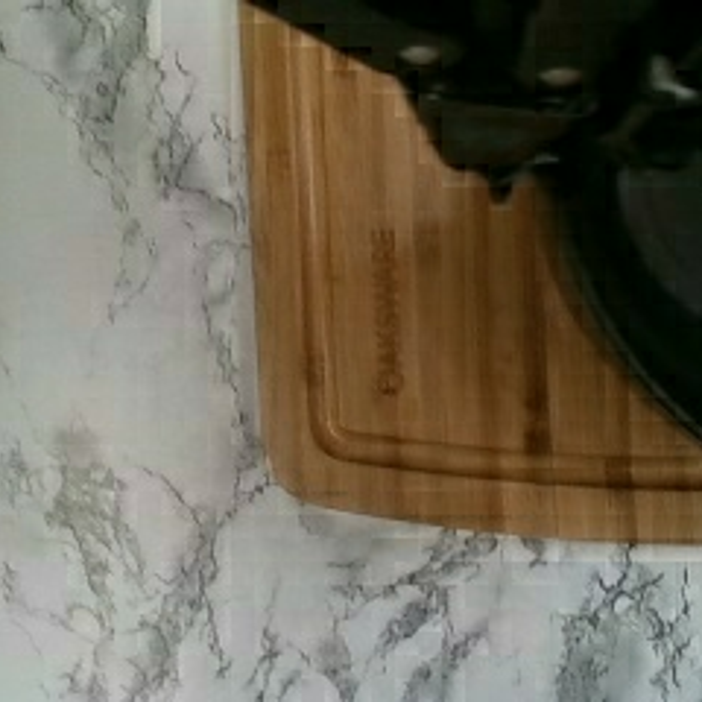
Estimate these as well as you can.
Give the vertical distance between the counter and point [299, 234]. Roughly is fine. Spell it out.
Two centimetres
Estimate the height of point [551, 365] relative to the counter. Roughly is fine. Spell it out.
Two centimetres
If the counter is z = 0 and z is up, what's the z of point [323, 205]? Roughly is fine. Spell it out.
Two centimetres
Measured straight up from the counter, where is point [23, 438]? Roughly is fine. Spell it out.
Zero centimetres
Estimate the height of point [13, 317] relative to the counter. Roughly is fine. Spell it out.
Zero centimetres
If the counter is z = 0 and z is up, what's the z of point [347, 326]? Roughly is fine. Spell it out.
Two centimetres
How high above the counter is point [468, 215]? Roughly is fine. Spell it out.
Two centimetres
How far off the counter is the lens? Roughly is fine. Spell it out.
Twenty-eight centimetres
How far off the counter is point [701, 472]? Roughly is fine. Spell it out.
Two centimetres
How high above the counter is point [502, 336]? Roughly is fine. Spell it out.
Two centimetres
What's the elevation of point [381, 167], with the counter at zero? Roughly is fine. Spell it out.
Two centimetres
